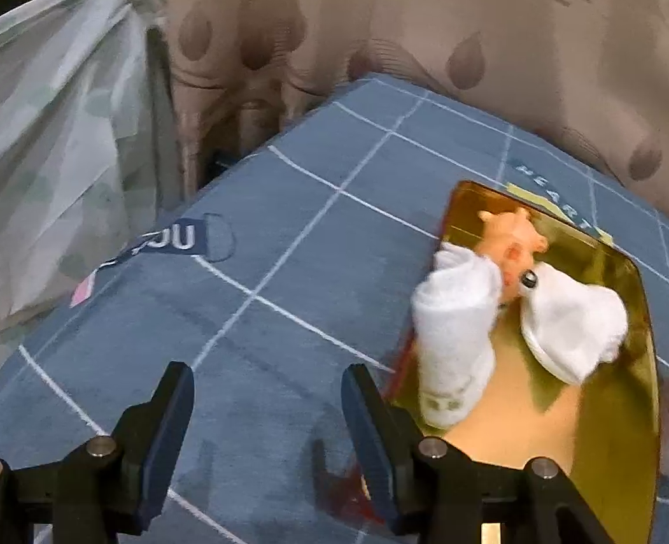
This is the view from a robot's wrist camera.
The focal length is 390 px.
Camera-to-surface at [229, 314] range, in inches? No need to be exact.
~9 in.
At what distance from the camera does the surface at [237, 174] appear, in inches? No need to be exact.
~12 in.
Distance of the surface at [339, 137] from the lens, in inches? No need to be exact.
~14 in.
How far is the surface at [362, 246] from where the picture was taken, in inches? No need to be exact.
~11 in.
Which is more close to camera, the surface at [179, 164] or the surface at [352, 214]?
The surface at [352, 214].
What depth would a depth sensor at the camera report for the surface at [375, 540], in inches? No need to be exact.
~6 in.
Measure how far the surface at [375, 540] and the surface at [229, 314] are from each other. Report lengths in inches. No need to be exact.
~6 in.
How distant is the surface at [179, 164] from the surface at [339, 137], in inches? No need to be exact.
~16 in.
